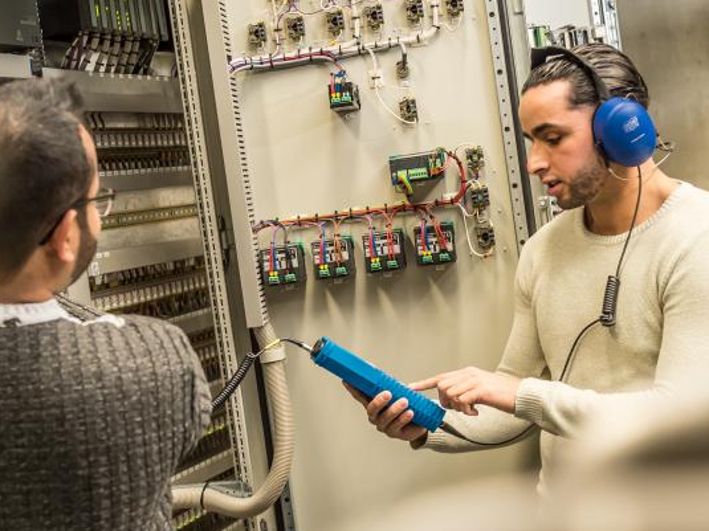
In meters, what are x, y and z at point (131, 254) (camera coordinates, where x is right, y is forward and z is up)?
(-0.62, 2.82, 0.03)

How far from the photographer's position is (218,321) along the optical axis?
107 inches

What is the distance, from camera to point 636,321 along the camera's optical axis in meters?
1.71

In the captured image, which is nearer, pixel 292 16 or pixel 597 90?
pixel 597 90

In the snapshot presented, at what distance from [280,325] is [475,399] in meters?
1.50

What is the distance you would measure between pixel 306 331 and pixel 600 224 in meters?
1.23

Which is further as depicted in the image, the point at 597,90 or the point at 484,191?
the point at 484,191

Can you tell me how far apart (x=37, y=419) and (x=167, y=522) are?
359 mm

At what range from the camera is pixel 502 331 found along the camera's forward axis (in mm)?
2838

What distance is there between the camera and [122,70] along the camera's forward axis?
301 cm

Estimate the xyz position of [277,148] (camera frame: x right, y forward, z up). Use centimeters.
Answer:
(-22, 288, 33)

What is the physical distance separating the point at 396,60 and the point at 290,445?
1.09 metres

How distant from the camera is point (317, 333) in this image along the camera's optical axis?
2.91m

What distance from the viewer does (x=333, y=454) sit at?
290 centimetres

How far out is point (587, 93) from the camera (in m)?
1.76

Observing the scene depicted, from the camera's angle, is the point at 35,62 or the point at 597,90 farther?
the point at 35,62

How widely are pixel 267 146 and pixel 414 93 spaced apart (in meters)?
0.44

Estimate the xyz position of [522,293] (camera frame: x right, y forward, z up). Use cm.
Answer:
(33, 202, -5)

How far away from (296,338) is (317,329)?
0.08 meters

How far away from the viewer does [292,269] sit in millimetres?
2853

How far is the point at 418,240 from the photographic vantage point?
2799 mm
